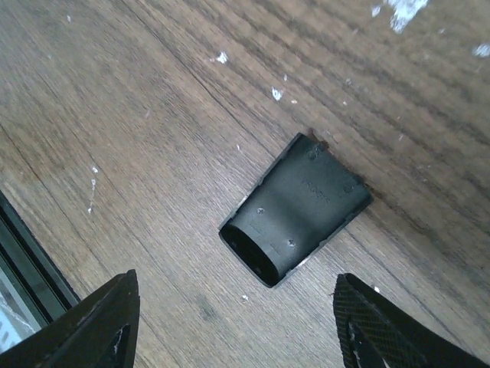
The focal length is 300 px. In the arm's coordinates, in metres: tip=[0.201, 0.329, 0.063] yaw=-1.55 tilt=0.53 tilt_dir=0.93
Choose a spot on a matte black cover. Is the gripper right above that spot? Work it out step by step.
Matte black cover: pixel (307, 197)
Where the gripper would land: (289, 248)
Gap right in the picture ≈ 0.008 m
Gap up in the picture ≈ 0.025 m
Picture right, in the arm's axes = (cos(yaw), sin(yaw)) = (cos(-1.55), sin(-1.55)) = (0.021, -1.000)
Picture up, in the arm's axes = (-sin(yaw), cos(yaw)) = (1.000, 0.021)
Move = gap right × picture right + gap up × picture up = 0.008 × (0.021, -1.000) + 0.025 × (1.000, 0.021) = (0.025, -0.007) m
New position = tip + move = (0.201, 0.329) + (0.025, -0.007) = (0.226, 0.322) m
Length of the move = √(0.025² + (-0.007)²) = 0.026 m
Lined up (within 0.02 m)? 0.026 ≥ 0.02, so no
